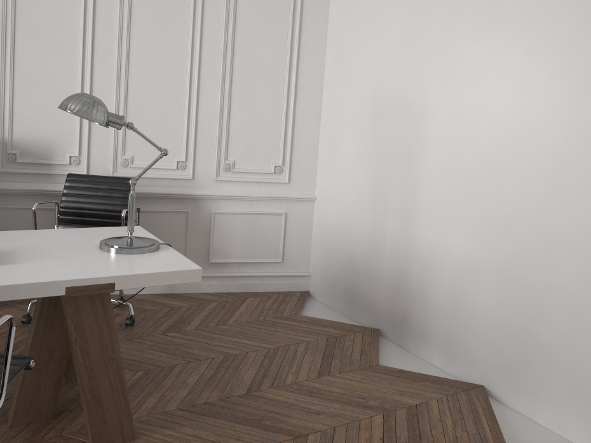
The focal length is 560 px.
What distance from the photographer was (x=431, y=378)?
10.7 feet

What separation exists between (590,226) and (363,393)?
1396 mm

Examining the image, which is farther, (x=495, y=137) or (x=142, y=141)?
(x=142, y=141)

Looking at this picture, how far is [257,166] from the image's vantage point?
439 centimetres

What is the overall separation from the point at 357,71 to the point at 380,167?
756mm

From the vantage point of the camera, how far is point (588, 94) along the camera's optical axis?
8.53 feet

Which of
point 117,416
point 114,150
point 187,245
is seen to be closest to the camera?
point 117,416

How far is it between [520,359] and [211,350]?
1.71 metres

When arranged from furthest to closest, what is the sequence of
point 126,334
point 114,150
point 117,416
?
point 114,150 → point 126,334 → point 117,416

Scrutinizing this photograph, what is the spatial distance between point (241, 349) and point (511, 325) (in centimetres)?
154

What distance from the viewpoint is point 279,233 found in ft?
14.9

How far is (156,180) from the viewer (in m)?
4.19

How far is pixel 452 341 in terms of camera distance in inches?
134

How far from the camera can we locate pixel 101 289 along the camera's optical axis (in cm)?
217

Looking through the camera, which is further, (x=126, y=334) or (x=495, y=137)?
(x=126, y=334)

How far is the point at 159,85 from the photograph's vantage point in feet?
13.3

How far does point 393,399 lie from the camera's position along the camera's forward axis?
299 cm

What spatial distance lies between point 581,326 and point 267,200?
2434mm

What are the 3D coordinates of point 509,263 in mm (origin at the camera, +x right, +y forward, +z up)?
(1140, 3029, -222)

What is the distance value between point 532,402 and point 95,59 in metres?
3.48

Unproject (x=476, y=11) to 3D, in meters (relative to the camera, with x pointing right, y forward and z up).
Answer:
(1.03, 3.11, 1.20)

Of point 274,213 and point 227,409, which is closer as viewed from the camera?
point 227,409

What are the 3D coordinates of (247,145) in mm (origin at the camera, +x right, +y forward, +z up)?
(-373, 4335, 591)
